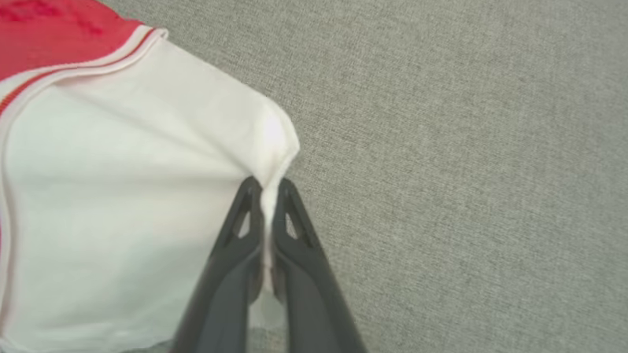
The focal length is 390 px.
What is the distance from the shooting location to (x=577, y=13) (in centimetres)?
25.8

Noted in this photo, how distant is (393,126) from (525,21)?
0.381 ft

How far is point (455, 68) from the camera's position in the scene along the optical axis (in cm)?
22.0

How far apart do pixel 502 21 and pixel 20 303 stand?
0.28 meters

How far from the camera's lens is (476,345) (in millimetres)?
192

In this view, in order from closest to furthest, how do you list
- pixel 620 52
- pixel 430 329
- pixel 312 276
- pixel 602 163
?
1. pixel 312 276
2. pixel 430 329
3. pixel 602 163
4. pixel 620 52

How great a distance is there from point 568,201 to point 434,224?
0.08 metres

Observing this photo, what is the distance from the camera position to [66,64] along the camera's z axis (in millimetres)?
148

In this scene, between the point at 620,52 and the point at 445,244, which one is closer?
the point at 445,244

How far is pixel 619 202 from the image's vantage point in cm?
23.1

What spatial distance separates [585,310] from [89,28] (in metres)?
0.28

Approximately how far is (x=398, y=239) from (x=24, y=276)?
15.7cm

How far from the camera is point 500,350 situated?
0.640ft

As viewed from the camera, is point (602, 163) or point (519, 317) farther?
point (602, 163)

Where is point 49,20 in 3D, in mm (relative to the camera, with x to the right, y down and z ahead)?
(-122, -72, 157)

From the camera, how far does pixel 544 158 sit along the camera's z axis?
22.3 centimetres

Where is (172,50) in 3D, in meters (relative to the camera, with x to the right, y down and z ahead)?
(-0.062, -0.056, 0.160)

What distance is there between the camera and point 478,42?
8.99 inches

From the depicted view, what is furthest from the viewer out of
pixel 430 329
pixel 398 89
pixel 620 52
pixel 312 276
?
pixel 620 52

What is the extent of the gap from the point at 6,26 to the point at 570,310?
0.30m

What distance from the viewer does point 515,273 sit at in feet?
0.67

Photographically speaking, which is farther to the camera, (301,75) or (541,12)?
(541,12)

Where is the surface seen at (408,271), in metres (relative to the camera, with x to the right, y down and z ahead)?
(0.043, 0.044, 0.189)
